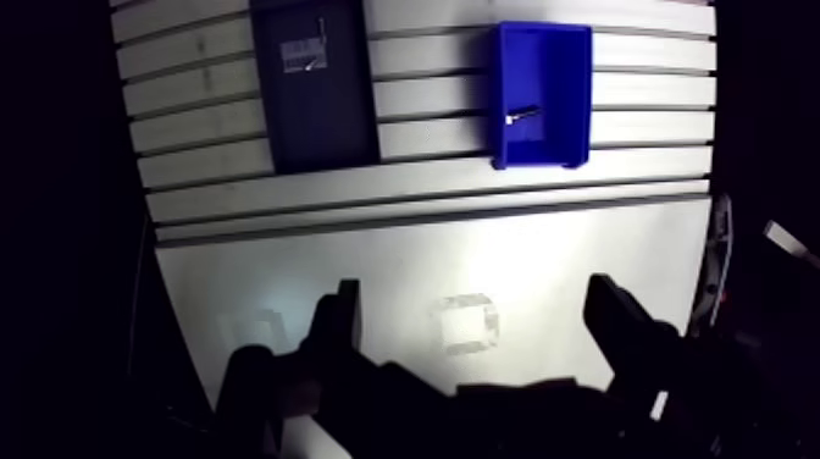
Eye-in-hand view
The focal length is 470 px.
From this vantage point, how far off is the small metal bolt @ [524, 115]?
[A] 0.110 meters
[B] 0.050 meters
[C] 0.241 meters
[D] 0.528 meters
[D] 0.528 meters

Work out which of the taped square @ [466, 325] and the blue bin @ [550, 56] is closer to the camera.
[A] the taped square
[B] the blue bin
[B] the blue bin

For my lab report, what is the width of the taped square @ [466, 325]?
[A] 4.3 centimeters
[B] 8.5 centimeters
[B] 8.5 centimeters

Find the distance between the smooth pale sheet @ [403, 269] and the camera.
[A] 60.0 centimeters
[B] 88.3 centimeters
[A] 60.0 centimeters

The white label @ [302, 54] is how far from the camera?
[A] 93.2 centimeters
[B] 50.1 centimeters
[B] 50.1 centimeters

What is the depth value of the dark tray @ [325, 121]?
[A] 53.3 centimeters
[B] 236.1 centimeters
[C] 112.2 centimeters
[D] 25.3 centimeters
[A] 53.3 centimeters

